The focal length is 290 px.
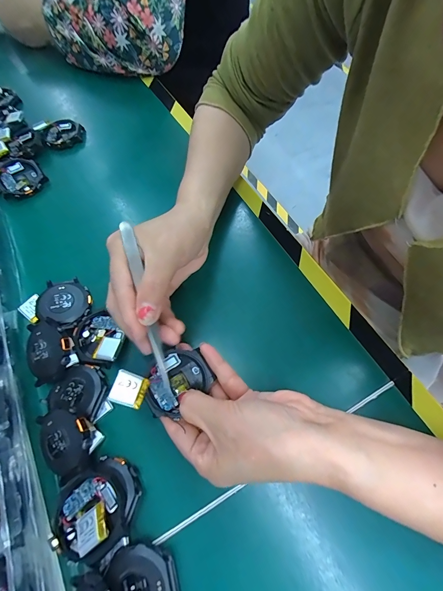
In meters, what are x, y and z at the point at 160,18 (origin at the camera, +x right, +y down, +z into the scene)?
(-0.085, -0.385, 0.405)

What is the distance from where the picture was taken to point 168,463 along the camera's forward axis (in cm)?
24.0

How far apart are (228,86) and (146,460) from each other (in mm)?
370

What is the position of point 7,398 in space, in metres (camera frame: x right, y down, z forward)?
(-0.181, 0.087, 0.246)

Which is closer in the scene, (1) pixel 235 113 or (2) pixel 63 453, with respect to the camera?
(2) pixel 63 453

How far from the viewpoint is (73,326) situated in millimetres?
273

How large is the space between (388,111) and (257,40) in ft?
0.46

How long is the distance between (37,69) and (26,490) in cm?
62.8

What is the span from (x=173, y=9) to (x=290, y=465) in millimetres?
564

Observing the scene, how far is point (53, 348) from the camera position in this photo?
248 millimetres

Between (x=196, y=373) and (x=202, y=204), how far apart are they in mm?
143

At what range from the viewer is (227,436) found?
174 millimetres

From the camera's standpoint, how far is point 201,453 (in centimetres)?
19.3

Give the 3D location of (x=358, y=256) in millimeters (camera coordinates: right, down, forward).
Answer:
(176, -50, 376)

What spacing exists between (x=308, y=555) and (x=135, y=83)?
620mm

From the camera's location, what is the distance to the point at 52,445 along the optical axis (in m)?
0.22

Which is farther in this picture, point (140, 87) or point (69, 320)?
point (140, 87)

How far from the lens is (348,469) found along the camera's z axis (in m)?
0.16

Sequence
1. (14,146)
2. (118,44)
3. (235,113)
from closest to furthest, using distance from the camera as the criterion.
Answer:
(235,113) → (14,146) → (118,44)

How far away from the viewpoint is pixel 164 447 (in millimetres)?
247

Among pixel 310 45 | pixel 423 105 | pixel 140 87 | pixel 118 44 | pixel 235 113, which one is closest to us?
pixel 423 105

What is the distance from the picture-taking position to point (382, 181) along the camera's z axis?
226 millimetres

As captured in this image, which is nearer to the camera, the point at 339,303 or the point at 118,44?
the point at 339,303
